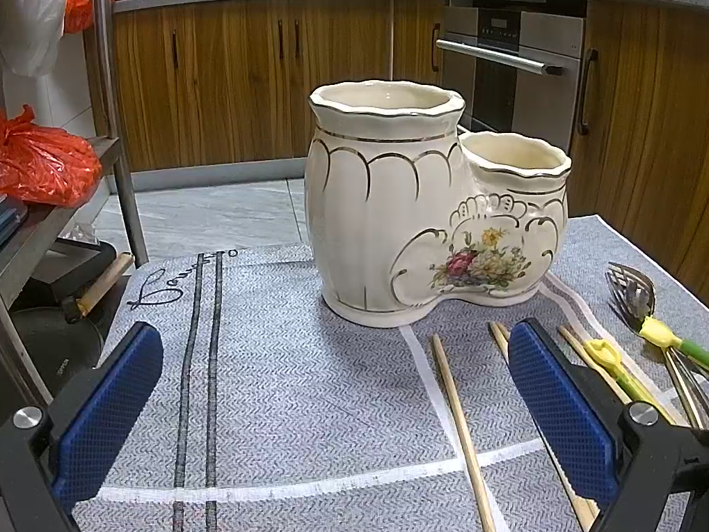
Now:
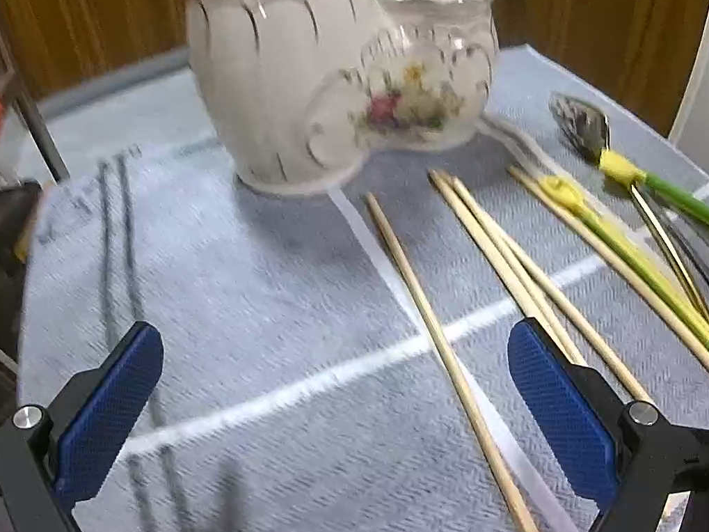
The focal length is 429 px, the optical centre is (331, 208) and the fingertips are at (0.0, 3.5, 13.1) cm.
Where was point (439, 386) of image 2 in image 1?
[463, 501]
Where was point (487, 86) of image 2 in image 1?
[552, 253]
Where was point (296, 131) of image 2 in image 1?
[384, 270]
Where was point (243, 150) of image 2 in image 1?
[335, 277]
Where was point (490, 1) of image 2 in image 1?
[566, 176]
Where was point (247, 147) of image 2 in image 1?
[338, 276]
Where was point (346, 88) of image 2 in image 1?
[432, 242]
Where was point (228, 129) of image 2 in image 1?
[325, 256]
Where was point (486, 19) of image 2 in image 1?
[560, 195]
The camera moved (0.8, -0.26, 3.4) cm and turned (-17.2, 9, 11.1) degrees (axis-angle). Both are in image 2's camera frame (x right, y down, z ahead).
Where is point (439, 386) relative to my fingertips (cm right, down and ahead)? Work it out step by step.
In image 1: (463, 501)
Lens distortion: too large to triangulate
Depth by eye: about 15.0 cm
Right of the camera: about 4.1 cm
Down from the camera: about 6.8 cm
From the fingertips = (right, down, depth) - fingertips = (4.1, 6.8, 15.0) - (0.0, 3.5, 13.1) = (4.1, 3.3, 1.9) cm
Between the fingers? no
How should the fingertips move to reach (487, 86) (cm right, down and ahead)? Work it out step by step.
In image 1: (552, 253)
Lens distortion: too large to triangulate
Depth by eye: about 22.1 cm
Right of the camera: about 8.7 cm
Down from the camera: about -6.8 cm
From the fingertips = (right, down, depth) - fingertips = (8.7, -6.8, 22.1) - (0.0, 3.5, 13.1) = (8.7, -10.3, 9.0) cm
Between the fingers? no
